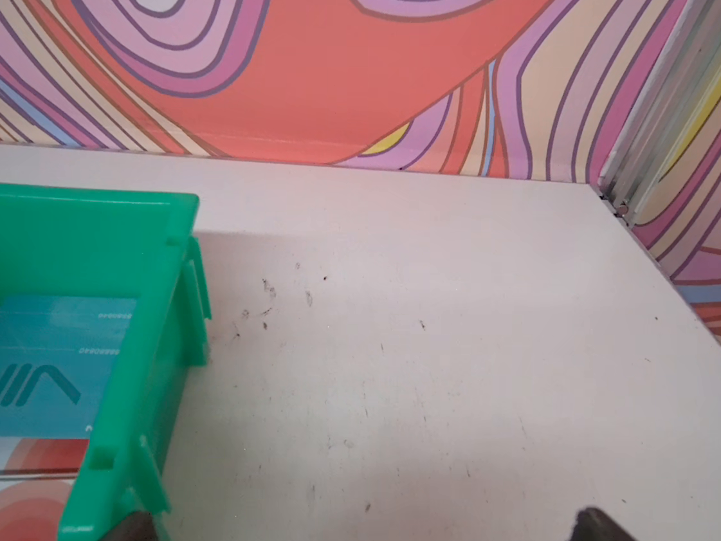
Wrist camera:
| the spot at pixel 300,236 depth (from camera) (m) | 0.33 |
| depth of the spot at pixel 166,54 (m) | 0.38 |
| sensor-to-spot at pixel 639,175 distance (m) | 0.44 |
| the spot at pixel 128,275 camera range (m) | 0.22 |
